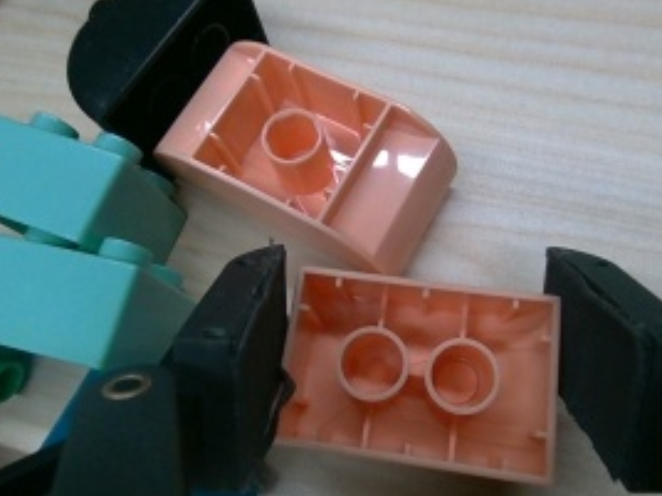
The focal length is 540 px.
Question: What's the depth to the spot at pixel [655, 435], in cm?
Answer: Measured from the camera, the spot at pixel [655, 435] is 6.7 cm away.

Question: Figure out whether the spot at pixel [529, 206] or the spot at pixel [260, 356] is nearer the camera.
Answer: Between the spot at pixel [260, 356] and the spot at pixel [529, 206], the one more in the foreground is the spot at pixel [260, 356].

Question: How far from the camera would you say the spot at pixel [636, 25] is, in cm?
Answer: The spot at pixel [636, 25] sits 13.6 cm from the camera.

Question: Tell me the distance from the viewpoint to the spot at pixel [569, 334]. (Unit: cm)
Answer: Seen from the camera, the spot at pixel [569, 334] lies at a depth of 8.4 cm.

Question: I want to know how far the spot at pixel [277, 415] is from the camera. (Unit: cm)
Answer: The depth of the spot at pixel [277, 415] is 8.5 cm.

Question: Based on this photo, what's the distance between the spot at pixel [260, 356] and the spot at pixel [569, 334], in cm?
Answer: The direct distance between the spot at pixel [260, 356] and the spot at pixel [569, 334] works out to 4.9 cm.

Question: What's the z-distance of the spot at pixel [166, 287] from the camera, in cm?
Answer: The spot at pixel [166, 287] sits 9.4 cm from the camera.

